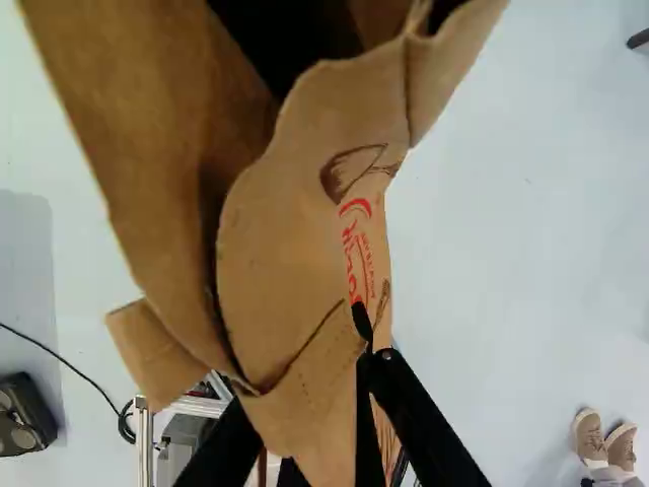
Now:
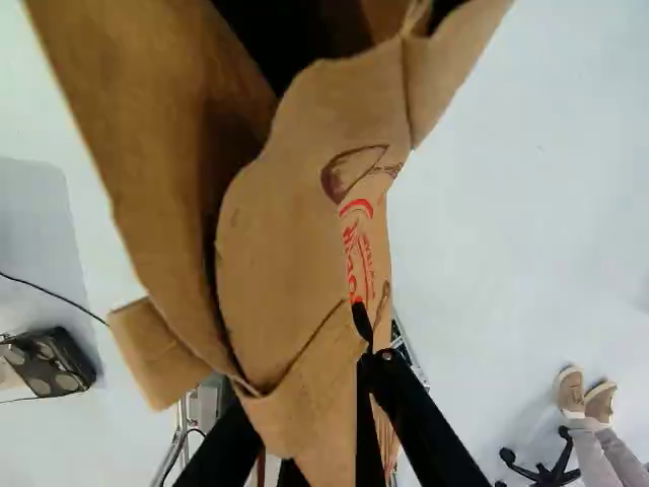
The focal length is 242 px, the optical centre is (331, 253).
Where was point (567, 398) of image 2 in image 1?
[587, 445]
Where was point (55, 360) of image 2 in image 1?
[13, 412]
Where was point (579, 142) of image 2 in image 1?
[563, 176]
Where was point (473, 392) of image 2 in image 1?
[486, 444]
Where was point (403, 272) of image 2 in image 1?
[402, 307]
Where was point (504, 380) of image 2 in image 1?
[518, 429]
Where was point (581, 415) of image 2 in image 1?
[604, 464]
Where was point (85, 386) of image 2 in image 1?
[44, 443]
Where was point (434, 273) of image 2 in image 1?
[434, 307]
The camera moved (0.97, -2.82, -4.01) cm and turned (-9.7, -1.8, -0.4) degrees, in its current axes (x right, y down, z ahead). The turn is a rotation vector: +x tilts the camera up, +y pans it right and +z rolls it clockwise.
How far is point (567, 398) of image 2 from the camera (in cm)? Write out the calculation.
Same point in image 1: (587, 445)
Lens distortion: too large to triangulate
Estimated depth: about 120.4 cm
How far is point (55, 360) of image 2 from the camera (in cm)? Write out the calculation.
Same point in image 1: (13, 412)
Lens distortion: too large to triangulate
Estimated depth: about 111.4 cm
